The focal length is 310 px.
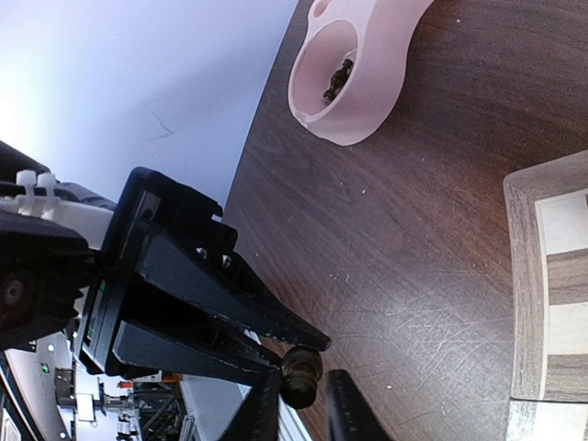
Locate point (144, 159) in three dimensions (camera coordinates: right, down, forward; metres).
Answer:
(-0.328, -0.125, 0.603)

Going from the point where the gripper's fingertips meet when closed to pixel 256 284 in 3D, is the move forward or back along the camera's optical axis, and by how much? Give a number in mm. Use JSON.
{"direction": "forward", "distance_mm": 54}

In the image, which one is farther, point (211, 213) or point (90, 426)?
point (90, 426)

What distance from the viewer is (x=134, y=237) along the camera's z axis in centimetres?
11.6

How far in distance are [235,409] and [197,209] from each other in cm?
51.6

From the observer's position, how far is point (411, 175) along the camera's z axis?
0.879 ft

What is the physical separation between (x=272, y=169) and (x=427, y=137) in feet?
0.949

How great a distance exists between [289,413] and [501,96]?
438 mm

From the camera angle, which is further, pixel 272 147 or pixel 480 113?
pixel 272 147

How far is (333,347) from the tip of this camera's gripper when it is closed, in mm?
250

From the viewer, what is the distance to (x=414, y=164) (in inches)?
10.47

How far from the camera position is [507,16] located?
0.603 feet

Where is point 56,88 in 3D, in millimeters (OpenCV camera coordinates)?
(-471, -251, 443)

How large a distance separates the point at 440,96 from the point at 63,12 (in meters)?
0.644

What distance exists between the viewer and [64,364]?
2.808m

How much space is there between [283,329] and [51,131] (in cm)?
65.6

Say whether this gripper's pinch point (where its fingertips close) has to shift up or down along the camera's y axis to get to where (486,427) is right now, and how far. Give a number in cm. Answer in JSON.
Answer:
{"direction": "down", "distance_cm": 10.1}

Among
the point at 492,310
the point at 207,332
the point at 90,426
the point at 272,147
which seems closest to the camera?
the point at 207,332

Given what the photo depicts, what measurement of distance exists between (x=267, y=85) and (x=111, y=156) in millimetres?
357

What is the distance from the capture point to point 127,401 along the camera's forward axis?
2.677 meters

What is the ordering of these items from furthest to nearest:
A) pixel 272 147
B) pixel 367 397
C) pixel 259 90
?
pixel 259 90 → pixel 272 147 → pixel 367 397

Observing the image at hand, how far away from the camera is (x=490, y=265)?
0.195 meters

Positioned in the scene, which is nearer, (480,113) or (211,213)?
(211,213)

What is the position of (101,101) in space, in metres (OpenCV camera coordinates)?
(-0.390, -0.230, 0.502)

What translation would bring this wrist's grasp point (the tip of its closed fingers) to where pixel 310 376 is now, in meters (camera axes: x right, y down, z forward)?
(0.003, 0.001, 0.007)

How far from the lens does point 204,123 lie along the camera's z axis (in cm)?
61.3

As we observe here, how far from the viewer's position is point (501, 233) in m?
0.191
